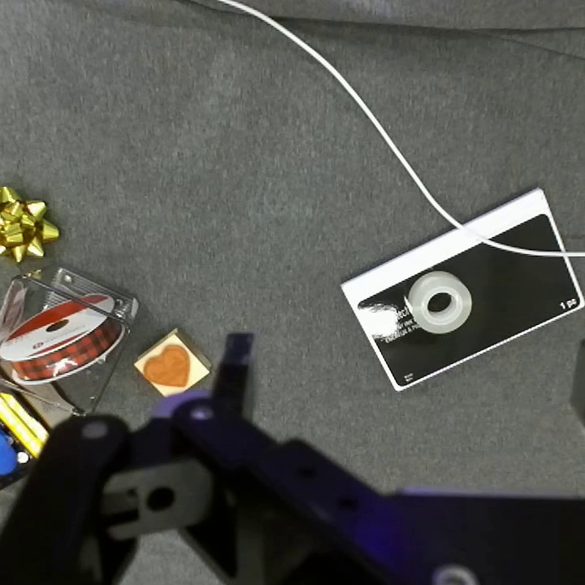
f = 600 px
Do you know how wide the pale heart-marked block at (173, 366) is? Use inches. About 2.1 in across.
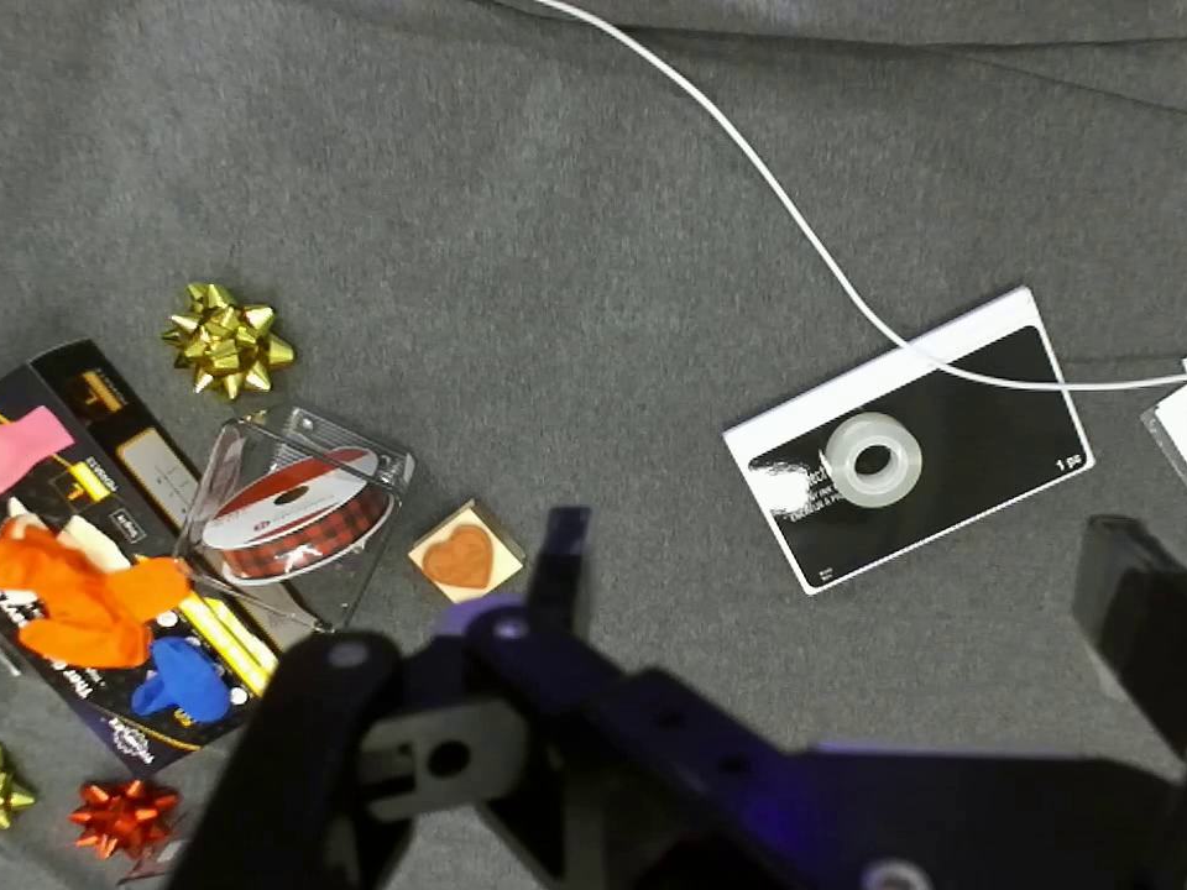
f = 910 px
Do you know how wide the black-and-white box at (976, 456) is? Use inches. About 4.8 in across.
